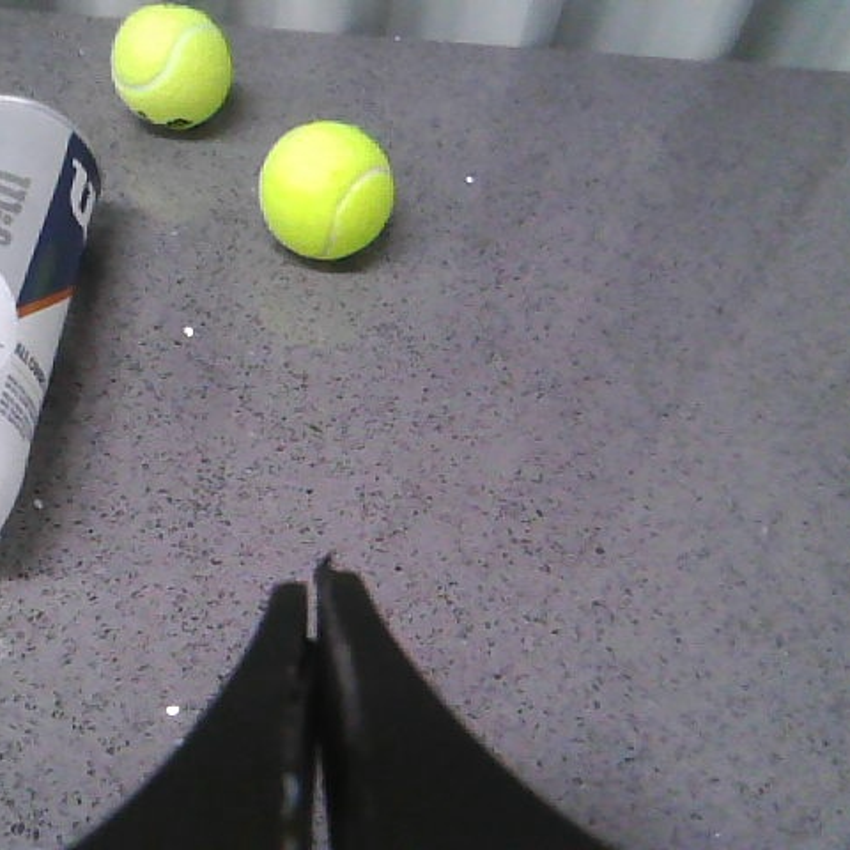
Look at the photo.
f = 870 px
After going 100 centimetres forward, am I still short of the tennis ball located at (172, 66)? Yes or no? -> no
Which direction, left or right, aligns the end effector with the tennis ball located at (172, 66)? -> left
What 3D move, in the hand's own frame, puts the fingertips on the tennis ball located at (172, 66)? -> left: 7.6 centimetres, up: 7.6 centimetres, forward: 40.8 centimetres
